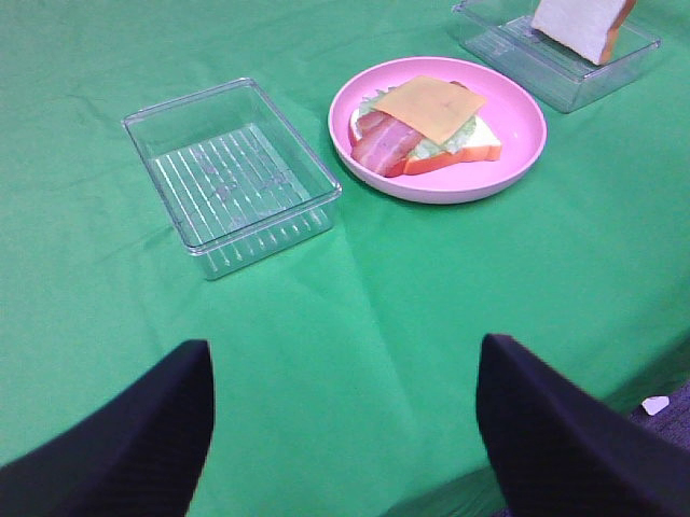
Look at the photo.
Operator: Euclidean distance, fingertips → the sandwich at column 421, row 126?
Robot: 41.7 cm.
